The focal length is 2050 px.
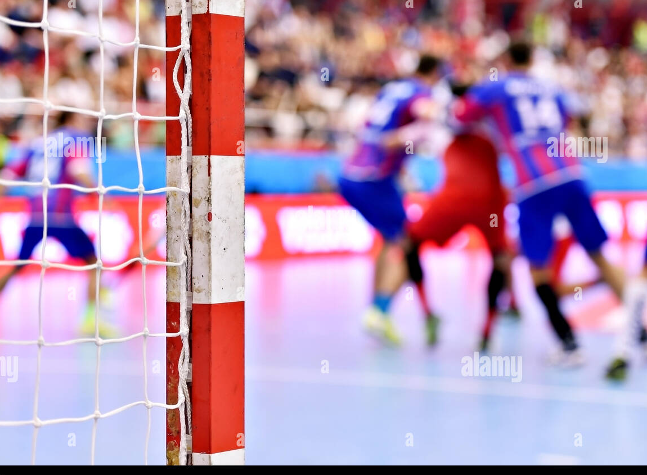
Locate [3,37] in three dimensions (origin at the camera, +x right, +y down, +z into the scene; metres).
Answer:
(-4.13, -2.58, 26.41)

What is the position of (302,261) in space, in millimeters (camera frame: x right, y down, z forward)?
(-258, 297, 25671)

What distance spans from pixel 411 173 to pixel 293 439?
19.2 m

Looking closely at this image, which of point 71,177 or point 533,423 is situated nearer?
point 533,423

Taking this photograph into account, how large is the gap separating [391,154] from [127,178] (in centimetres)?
825

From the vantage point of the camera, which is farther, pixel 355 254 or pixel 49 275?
pixel 355 254

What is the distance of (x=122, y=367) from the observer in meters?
12.3

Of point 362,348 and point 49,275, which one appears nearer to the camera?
point 362,348

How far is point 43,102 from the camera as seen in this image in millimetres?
6101

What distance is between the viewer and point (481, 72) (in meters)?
29.9

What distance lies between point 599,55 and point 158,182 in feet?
110

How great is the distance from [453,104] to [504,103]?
0.95m

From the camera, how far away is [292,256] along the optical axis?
85.0ft

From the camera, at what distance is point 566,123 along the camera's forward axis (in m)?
12.7

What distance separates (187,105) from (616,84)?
38840 mm

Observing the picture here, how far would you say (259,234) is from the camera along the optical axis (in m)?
24.8

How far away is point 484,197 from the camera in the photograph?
13.8m

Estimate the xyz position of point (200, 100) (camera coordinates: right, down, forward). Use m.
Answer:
(-0.37, -0.41, 6.18)

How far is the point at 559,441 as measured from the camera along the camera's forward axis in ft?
29.0

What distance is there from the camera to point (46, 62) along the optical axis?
6031 millimetres

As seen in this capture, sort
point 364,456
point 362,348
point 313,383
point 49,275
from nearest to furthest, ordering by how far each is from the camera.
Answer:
point 364,456, point 313,383, point 362,348, point 49,275

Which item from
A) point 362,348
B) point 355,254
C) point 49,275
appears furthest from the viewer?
point 355,254
